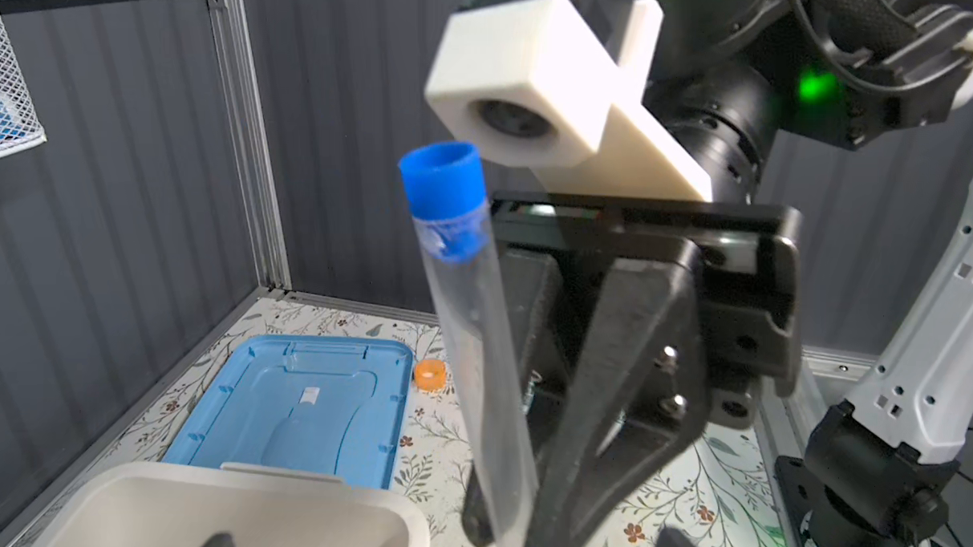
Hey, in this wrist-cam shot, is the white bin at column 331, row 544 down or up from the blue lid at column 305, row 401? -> down
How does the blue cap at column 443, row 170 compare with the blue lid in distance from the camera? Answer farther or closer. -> closer
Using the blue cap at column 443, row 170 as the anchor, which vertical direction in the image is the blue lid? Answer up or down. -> down
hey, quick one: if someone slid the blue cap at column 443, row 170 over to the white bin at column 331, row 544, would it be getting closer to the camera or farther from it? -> farther
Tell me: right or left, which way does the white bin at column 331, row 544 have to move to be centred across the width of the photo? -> right
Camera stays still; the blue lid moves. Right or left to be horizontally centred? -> right
